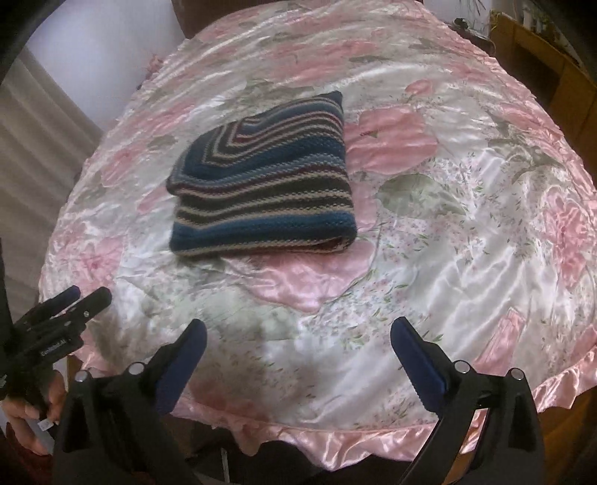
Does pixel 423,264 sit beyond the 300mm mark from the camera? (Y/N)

N.

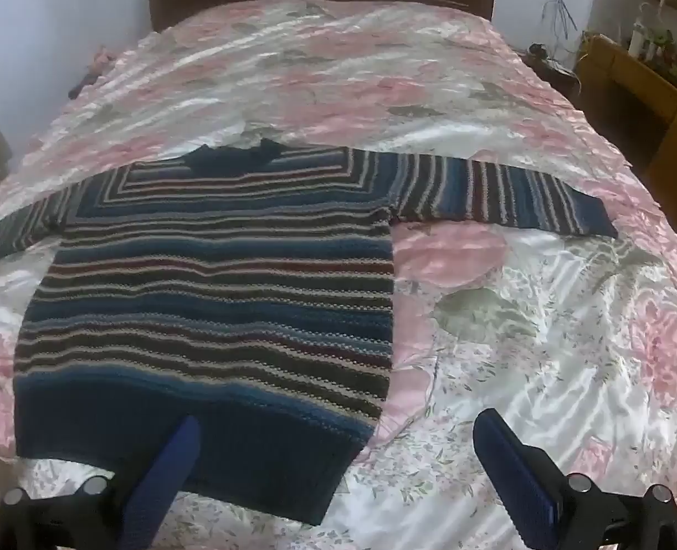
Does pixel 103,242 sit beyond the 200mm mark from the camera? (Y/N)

Y.

